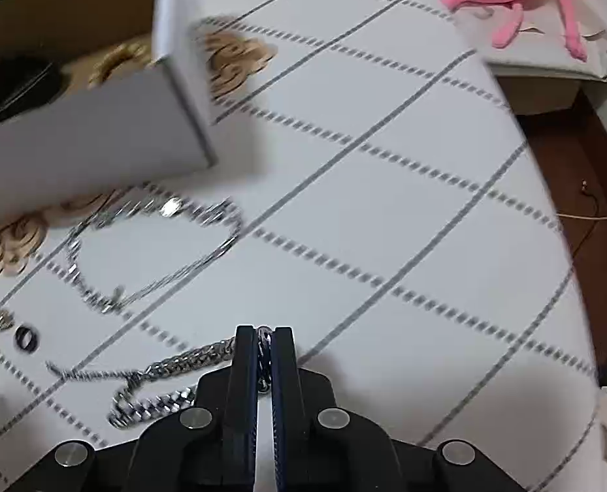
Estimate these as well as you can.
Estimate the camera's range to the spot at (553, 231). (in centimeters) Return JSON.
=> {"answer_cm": 16.2}
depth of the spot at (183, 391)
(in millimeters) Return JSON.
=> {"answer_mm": 150}
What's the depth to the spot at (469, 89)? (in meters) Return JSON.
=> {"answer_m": 0.189}
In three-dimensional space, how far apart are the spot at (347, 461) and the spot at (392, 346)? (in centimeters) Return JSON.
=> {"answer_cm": 9.4}
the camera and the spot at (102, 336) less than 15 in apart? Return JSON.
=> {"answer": true}
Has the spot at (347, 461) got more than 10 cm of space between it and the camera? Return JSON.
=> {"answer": false}
